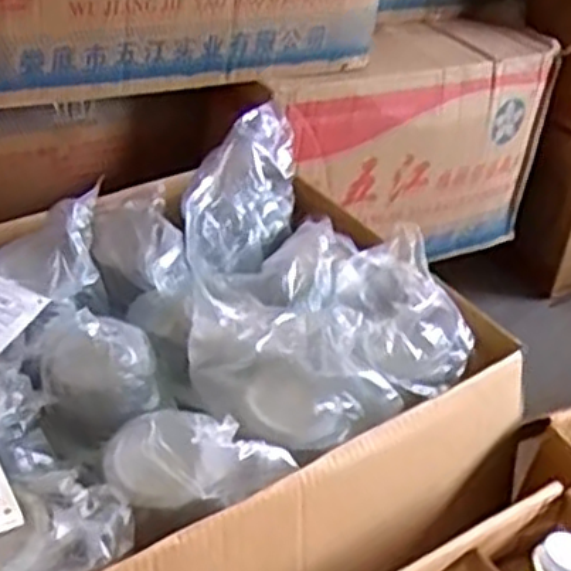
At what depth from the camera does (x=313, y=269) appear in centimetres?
91.6

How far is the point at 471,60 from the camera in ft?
4.27

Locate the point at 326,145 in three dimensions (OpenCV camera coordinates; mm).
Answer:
(56, -192, 1175)

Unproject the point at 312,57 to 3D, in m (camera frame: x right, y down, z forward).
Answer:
(0.035, -0.295, 1.100)

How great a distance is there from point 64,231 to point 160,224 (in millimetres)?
127

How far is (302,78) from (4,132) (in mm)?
390

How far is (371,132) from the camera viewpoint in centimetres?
120.8

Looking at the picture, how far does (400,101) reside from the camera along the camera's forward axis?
1209mm

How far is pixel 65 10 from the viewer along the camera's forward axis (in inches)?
35.21

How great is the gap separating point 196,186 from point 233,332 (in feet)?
0.78

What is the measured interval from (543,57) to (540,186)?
27.3 cm

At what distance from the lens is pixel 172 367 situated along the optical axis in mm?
901

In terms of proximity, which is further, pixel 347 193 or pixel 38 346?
pixel 347 193

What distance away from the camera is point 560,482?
851 millimetres

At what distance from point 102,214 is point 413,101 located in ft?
1.61

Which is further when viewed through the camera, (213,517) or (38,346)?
(38,346)

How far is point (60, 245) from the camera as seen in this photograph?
0.85 meters

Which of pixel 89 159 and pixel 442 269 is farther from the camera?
pixel 442 269

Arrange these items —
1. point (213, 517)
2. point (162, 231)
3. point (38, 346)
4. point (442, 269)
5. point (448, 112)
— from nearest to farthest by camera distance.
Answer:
point (213, 517)
point (38, 346)
point (162, 231)
point (448, 112)
point (442, 269)

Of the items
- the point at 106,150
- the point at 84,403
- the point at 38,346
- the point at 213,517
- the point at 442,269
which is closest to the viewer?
the point at 213,517

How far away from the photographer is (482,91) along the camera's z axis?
1.28 m

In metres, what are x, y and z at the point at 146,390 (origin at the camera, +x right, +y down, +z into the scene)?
(-0.125, 0.093, 0.779)

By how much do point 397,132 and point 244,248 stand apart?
1.306 ft
